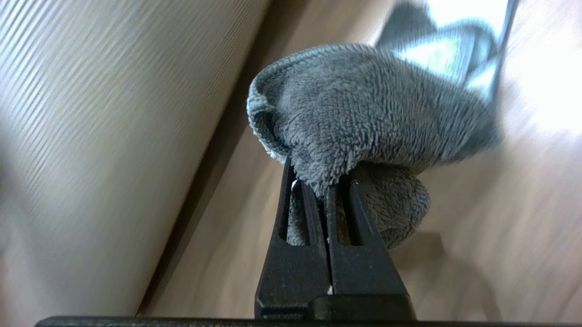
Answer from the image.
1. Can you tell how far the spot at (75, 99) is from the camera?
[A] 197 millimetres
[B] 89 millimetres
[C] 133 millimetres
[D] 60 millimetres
A
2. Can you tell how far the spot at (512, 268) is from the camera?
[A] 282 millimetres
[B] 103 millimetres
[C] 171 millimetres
C
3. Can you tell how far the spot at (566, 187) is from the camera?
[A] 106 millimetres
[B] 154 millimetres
B
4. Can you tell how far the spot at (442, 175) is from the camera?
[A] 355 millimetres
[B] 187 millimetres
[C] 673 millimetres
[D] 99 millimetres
B
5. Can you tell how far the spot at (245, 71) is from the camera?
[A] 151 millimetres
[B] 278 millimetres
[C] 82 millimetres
B
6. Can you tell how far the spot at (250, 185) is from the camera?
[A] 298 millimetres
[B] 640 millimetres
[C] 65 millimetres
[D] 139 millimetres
A
